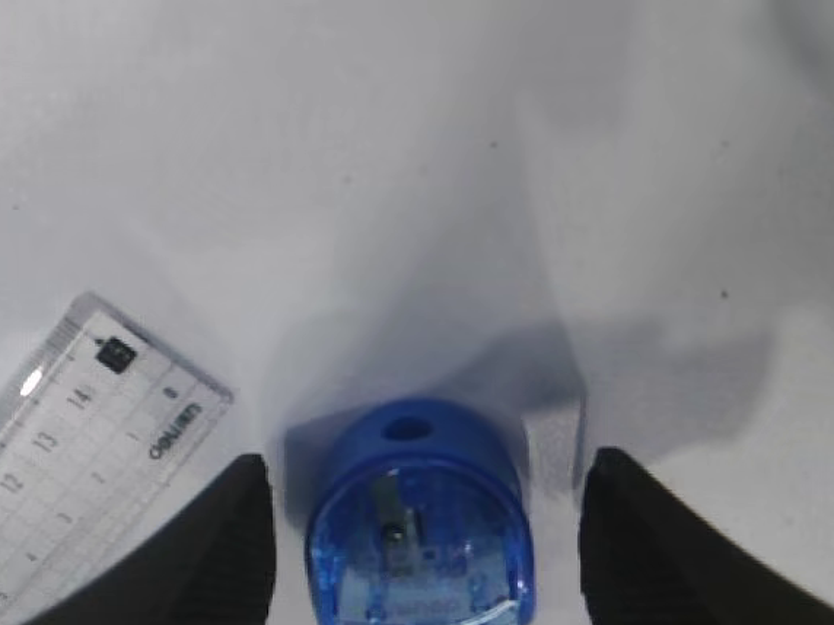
In the left-right direction, how far is the ruler from the fingers (m)? Use signs: + is left.
=> +0.057
Tell me how far into the scene the ruler sits, measured from the camera. (Unit: m)
=> 0.124
Describe the move, relative to the hand, that would put the fingertips at the blue pencil sharpener. (Unit: m) Positive means left and down and forward.
=> +0.000, +0.007, -0.012
